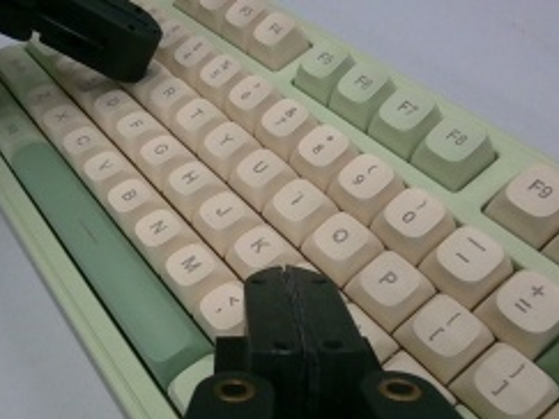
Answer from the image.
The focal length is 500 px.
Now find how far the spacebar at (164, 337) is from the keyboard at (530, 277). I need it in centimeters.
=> 9.6 cm
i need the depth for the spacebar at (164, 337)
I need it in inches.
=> 5.5 in
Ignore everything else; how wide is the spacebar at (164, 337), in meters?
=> 0.017 m
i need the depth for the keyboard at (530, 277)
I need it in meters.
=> 0.123 m
